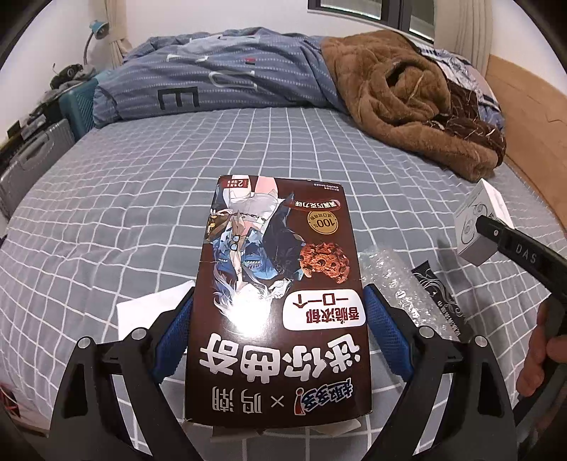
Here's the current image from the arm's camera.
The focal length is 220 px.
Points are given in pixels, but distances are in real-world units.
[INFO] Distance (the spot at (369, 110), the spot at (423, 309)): 55.1 centimetres.
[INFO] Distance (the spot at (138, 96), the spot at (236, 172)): 61.8 centimetres.
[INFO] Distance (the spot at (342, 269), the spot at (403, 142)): 51.5 centimetres.
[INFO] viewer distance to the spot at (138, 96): 54.1 centimetres.
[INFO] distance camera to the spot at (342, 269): 11.3 centimetres.
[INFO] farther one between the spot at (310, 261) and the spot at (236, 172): The spot at (236, 172).
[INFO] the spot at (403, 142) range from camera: 46.4 centimetres.
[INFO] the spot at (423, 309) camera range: 15.1 centimetres.
